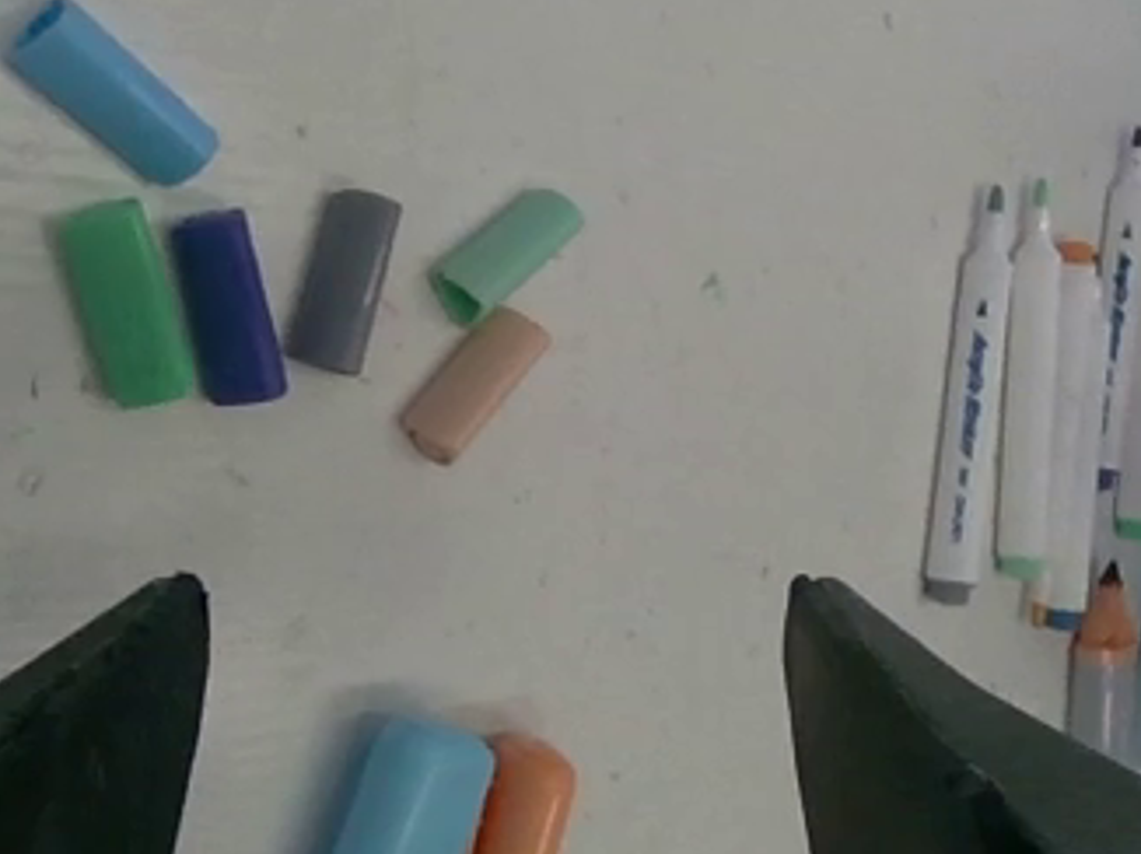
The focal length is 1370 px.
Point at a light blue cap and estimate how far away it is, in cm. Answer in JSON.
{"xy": [71, 57], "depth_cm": 19.3}
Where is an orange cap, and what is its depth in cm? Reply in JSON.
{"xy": [530, 803], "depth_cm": 24.9}
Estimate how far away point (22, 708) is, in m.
0.10
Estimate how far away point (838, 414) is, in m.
0.33
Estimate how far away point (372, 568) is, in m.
0.24
